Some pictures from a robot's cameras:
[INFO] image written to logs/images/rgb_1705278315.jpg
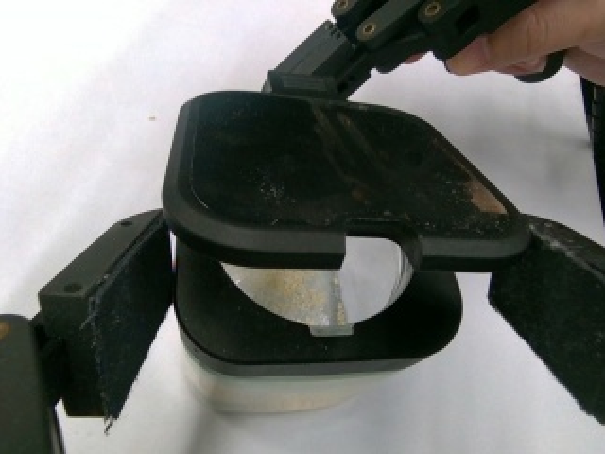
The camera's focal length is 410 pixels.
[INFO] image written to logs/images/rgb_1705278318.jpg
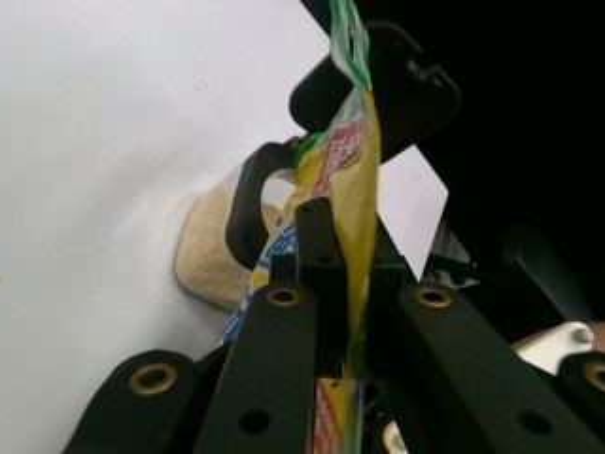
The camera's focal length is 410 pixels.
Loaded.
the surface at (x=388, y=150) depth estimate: 242 millimeters
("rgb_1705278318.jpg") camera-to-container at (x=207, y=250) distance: 234 millimeters
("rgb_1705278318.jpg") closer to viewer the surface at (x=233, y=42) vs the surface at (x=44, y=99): the surface at (x=44, y=99)
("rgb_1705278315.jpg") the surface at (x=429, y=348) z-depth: 99 millimeters
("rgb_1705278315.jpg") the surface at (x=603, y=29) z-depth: 153 millimeters
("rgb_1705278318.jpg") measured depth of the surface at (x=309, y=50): 421 millimeters
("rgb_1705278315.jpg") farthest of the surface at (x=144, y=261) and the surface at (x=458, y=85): the surface at (x=458, y=85)
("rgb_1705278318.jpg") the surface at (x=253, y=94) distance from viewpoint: 349 millimeters
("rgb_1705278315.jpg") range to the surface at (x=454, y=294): 97 millimeters
